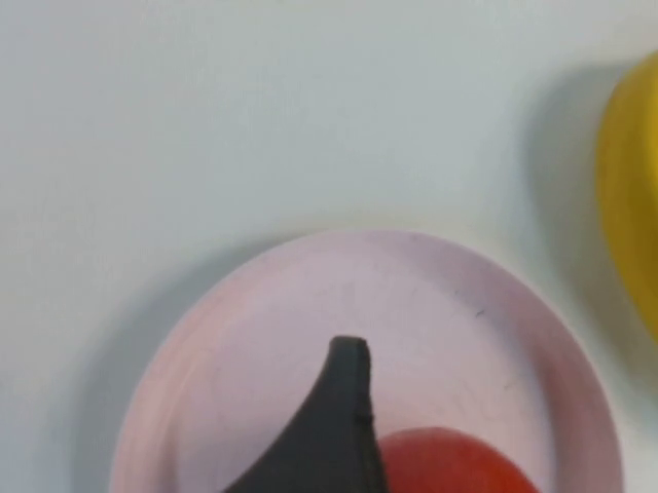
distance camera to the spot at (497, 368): 9.7 inches
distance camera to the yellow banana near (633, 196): 9.3 inches
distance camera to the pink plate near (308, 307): 9.9 inches
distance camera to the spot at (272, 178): 10.6 inches
